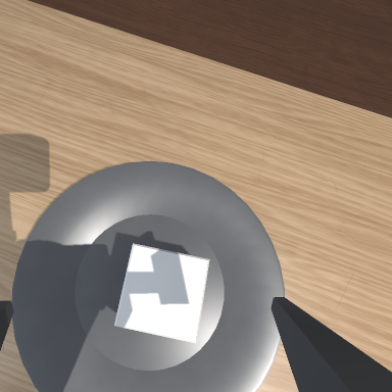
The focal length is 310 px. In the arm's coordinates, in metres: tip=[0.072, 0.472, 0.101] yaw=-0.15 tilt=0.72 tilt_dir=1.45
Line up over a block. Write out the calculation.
Block: pixel (162, 293)
Going straight down, the gripper lands at: (147, 294)
Gap right in the image ≈ 0.011 m
Gap up in the image ≈ 0.000 m
Image right, in the arm's axes = (cos(yaw), sin(yaw)) = (cos(-0.15), sin(-0.15)) = (0.989, -0.149)
Image up, in the arm's axes = (-sin(yaw), cos(yaw)) = (0.149, 0.989)
Move = gap right * image right + gap up * image up = 0.011 * (0.989, -0.149) + 0.000 * (0.149, 0.989) = (0.011, -0.002) m
Goal = tip + move = (0.072, 0.472) + (0.011, -0.002) = (0.083, 0.470) m
Distance to move = sqrt(0.011^2 + (-0.002)^2) = 0.011 m
Lined up already (within 0.02 m)? 0.011 < 0.02, so yes
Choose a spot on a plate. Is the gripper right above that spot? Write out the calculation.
Plate: pixel (93, 271)
Going straight down, the gripper lands at: (147, 294)
Gap right in the image ≈ -0.050 m
Gap up in the image ≈ 0.018 m
Image right, in the arm's axes = (cos(yaw), sin(yaw)) = (cos(-0.15), sin(-0.15)) = (0.989, -0.149)
Image up, in the arm's axes = (-sin(yaw), cos(yaw)) = (0.149, 0.989)
Move = gap right * image right + gap up * image up = -0.050 * (0.989, -0.149) + 0.018 * (0.149, 0.989) = (-0.047, 0.025) m
Goal = tip + move = (0.072, 0.472) + (-0.047, 0.025) = (0.025, 0.497) m
Distance to move = sqrt((-0.047)^2 + 0.025^2) = 0.053 m
Lined up (within 0.02 m)? 0.053 >= 0.02, so no
